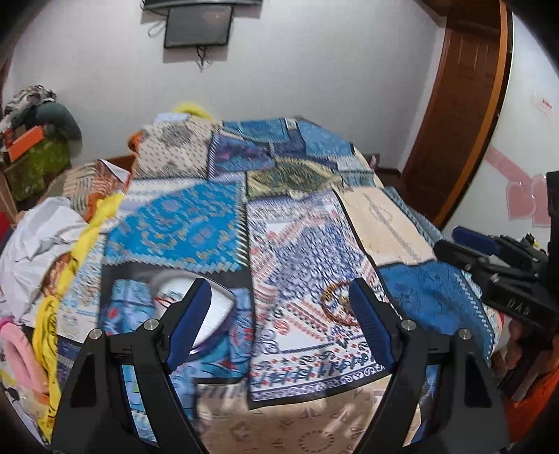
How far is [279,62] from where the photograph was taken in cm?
112.8

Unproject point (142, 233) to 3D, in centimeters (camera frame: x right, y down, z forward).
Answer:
(-20.1, 1.3, 26.6)

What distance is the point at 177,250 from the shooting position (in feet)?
0.91

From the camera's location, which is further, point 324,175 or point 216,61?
point 216,61

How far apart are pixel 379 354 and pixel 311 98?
64.65 inches

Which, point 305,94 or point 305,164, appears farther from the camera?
point 305,94

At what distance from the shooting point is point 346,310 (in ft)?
0.69

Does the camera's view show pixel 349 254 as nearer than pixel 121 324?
No

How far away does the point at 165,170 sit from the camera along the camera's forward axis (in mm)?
505

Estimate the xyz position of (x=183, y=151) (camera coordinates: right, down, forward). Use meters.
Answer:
(-0.267, -0.203, 0.524)

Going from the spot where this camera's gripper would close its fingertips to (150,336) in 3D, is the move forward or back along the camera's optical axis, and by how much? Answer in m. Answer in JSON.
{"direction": "back", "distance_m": 0.069}

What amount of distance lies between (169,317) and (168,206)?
0.992 feet

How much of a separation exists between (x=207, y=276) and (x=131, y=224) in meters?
0.15

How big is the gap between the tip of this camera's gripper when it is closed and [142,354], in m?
0.09

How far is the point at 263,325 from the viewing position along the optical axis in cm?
19.7

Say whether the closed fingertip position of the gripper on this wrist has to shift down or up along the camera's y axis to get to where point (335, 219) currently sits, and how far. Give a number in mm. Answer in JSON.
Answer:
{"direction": "up", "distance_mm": 43}

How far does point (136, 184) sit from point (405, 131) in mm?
2276

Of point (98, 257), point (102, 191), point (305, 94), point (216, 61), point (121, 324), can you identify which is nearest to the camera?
point (121, 324)

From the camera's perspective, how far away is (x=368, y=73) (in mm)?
1293

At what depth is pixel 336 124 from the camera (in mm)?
1579

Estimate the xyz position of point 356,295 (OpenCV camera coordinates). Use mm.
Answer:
(38, 36, 100)

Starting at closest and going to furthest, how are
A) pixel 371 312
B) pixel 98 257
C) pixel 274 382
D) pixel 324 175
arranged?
pixel 371 312
pixel 274 382
pixel 98 257
pixel 324 175

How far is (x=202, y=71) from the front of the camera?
3.389ft

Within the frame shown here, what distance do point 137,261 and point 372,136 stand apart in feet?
6.65

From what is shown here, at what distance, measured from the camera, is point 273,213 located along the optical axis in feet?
1.19

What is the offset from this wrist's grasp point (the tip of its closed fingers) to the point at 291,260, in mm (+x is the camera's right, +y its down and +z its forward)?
(15, 10, 145)

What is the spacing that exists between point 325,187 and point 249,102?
118.3cm
